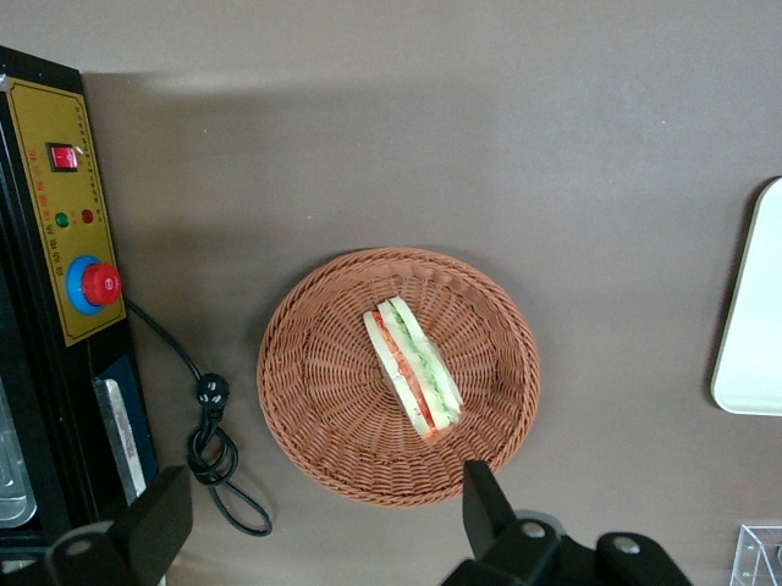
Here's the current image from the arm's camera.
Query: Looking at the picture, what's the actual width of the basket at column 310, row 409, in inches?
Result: I'd put it at 11.5 inches.
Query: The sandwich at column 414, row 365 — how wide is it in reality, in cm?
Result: My estimate is 5.1 centimetres.
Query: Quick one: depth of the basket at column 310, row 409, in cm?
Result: Roughly 54.7 centimetres.
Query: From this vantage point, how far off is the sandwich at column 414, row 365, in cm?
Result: 45.0 centimetres, roughly.
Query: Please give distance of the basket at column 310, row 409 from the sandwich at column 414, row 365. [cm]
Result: About 16.5 centimetres.
